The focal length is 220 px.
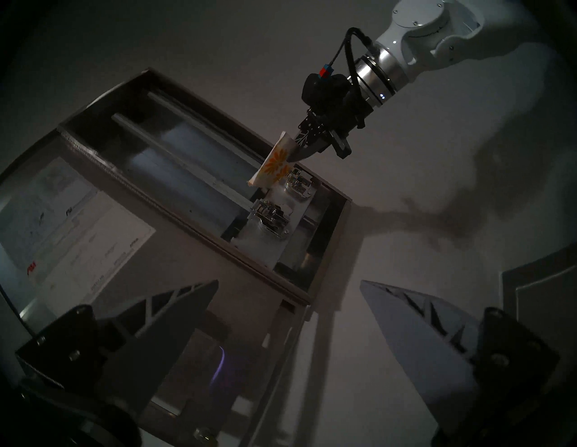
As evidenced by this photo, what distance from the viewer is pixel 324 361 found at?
428mm

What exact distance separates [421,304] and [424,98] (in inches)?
28.98

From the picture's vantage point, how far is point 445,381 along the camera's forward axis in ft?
0.177

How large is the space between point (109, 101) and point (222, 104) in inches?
11.88

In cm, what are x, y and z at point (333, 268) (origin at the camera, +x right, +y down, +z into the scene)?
(11.0, 10.8, 52.7)

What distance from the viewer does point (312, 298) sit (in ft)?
1.409

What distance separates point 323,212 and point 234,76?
595mm

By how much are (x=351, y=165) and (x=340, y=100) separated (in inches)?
16.84

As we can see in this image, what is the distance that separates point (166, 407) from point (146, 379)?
0.309m

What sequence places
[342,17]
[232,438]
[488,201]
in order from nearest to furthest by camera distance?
[232,438] < [342,17] < [488,201]

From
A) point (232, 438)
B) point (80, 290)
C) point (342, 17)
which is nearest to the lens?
point (80, 290)

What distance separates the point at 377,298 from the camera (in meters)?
0.091

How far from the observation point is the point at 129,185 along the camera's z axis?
0.382 m

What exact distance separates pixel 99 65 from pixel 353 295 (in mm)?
1028

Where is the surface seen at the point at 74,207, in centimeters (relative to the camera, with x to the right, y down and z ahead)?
(-37.8, -3.0, 32.4)

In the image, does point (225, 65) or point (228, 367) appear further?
point (225, 65)

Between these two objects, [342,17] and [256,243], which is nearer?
[256,243]

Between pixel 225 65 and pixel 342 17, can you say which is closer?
pixel 342 17

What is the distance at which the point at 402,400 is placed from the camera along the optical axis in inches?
17.26

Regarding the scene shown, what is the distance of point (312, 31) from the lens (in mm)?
548

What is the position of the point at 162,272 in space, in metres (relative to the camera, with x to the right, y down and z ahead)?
(-0.209, 0.080, 0.346)

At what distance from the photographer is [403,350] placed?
0.248ft

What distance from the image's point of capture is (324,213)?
0.533 metres
